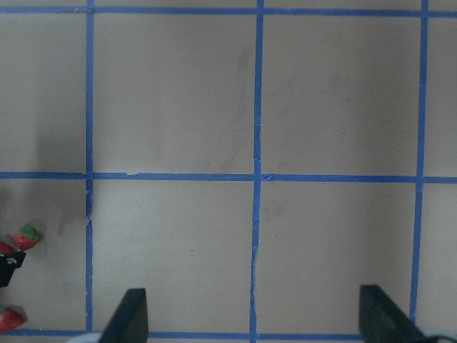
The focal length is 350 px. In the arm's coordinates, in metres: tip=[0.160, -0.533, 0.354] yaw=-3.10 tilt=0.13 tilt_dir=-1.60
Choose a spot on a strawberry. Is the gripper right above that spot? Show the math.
Strawberry: pixel (26, 239)
Spot straight below the gripper: (233, 214)
Gap right in the image ≈ -0.288 m
Gap up in the image ≈ -0.025 m
Image right, in the arm's axes = (cos(yaw), sin(yaw)) = (cos(-3.10), sin(-3.10)) = (-0.999, -0.042)
Image up, in the arm's axes = (-sin(yaw), cos(yaw)) = (0.042, -0.999)
Move = gap right × image right + gap up × image up = -0.288 × (-0.999, -0.042) + (-0.025) × (0.042, -0.999) = (0.287, 0.037) m
Goal = tip + move = (0.160, -0.533) + (0.287, 0.037) = (0.447, -0.496) m
Distance to move = √(0.287² + 0.037²) = 0.289 m
Lined up (within 0.02 m)? 0.289 ≥ 0.02, so no
